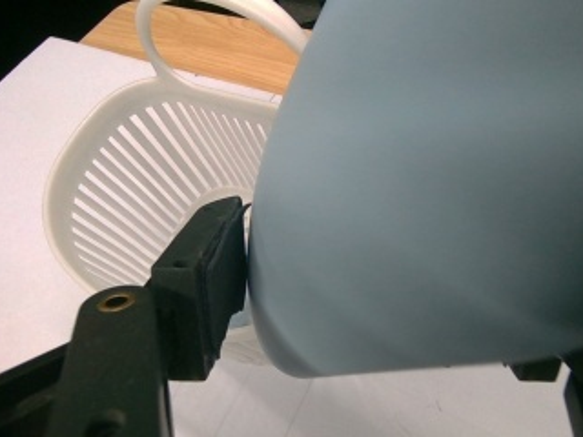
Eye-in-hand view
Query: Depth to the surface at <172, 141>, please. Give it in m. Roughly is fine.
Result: Around 0.21 meters
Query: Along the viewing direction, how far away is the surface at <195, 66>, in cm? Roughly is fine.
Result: Around 37 centimeters
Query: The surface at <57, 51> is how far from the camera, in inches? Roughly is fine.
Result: Around 16 inches
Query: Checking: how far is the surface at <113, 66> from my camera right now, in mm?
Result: Around 367 millimeters
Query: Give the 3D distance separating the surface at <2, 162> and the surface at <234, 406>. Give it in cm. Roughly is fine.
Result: Around 28 centimeters
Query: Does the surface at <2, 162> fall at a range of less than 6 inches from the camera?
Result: No
